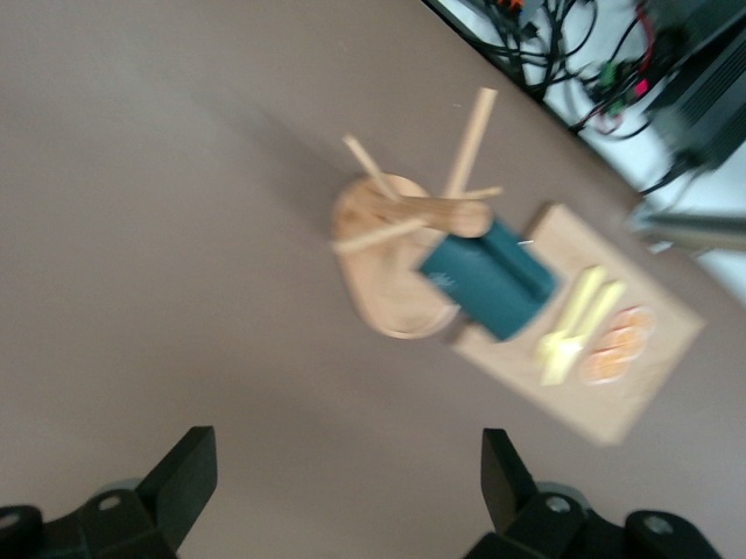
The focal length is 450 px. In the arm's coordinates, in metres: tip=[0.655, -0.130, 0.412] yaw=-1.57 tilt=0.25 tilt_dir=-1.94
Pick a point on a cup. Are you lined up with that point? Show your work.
Cup: pixel (484, 280)
Going straight down, the gripper lands at: (292, 278)
Offset right in the image ≈ 0.117 m
Offset up in the image ≈ 0.038 m
Image right, in the arm's axes = (cos(yaw), sin(yaw)) = (cos(-1.57), sin(-1.57)) = (0.001, -1.000)
Image up, in the arm's axes = (-sin(yaw), cos(yaw)) = (1.000, 0.001)
Move = offset right × image right + offset up × image up = 0.117 × (0.001, -1.000) + 0.038 × (1.000, 0.001) = (0.038, -0.117) m
Goal = tip + move = (0.655, -0.130) + (0.038, -0.117) = (0.693, -0.247) m
Distance to move = √(0.038² + (-0.117)²) = 0.123 m
Lined up (within 0.02 m)? 0.123 ≥ 0.02, so no
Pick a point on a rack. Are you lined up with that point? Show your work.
Rack: pixel (391, 309)
Going straight down, the gripper lands at: (292, 278)
Offset right in the image ≈ 0.125 m
Offset up in the image ≈ -0.046 m
Image right, in the arm's axes = (cos(yaw), sin(yaw)) = (cos(-1.57), sin(-1.57)) = (0.001, -1.000)
Image up, in the arm's axes = (-sin(yaw), cos(yaw)) = (1.000, 0.001)
Move = offset right × image right + offset up × image up = 0.125 × (0.001, -1.000) + (-0.046) × (1.000, 0.001) = (-0.046, -0.125) m
Goal = tip + move = (0.655, -0.130) + (-0.046, -0.125) = (0.609, -0.255) m
Distance to move = √((-0.046)² + (-0.125)²) = 0.133 m
Lined up (within 0.02 m)? 0.133 ≥ 0.02, so no
